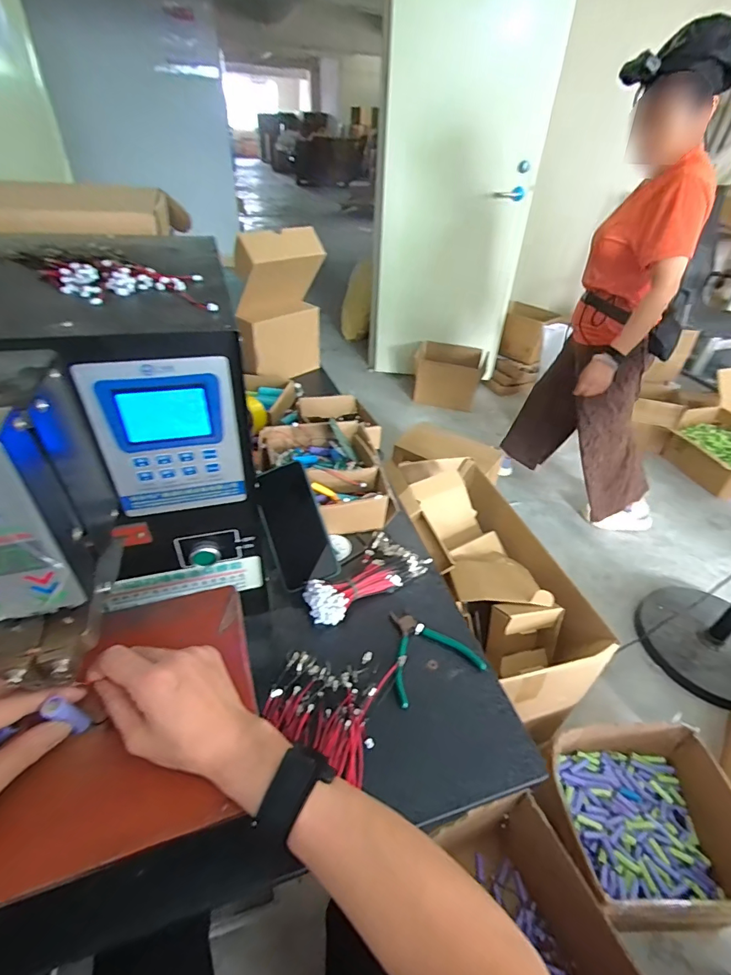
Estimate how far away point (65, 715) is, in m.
0.322
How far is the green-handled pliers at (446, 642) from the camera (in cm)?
53.0
